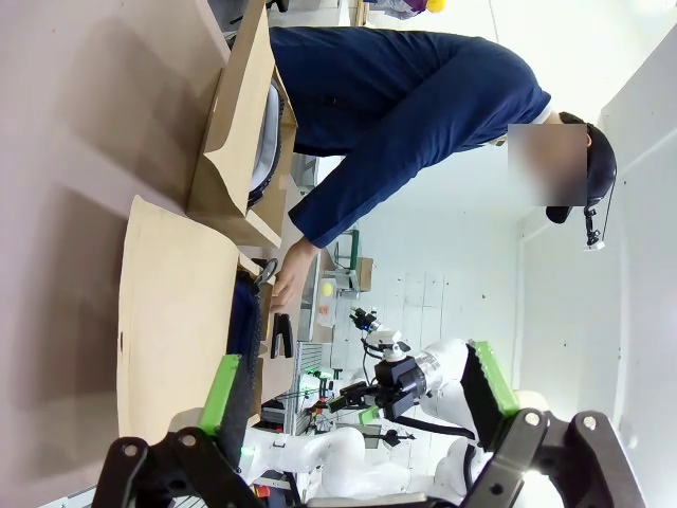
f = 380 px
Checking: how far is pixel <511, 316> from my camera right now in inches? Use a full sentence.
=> From the look of it, pixel <511, 316> is 147.0 inches from the camera.
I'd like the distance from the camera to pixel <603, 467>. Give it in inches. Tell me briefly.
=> The camera's distance to pixel <603, 467> comes out to 2.6 inches.
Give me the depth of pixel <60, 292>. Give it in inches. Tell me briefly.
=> In camera coordinates, pixel <60, 292> has a depth of 10.6 inches.
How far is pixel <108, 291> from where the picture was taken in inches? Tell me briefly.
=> The distance from the camera to pixel <108, 291> is 13.3 inches.
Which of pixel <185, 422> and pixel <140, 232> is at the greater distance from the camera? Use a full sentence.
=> Of pixel <185, 422> and pixel <140, 232>, the more remote from the camera is pixel <140, 232>.
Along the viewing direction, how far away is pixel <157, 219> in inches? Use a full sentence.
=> From the look of it, pixel <157, 219> is 11.6 inches from the camera.
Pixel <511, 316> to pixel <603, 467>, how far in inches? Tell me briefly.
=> The distance separating pixel <511, 316> and pixel <603, 467> is roughly 161.5 inches.
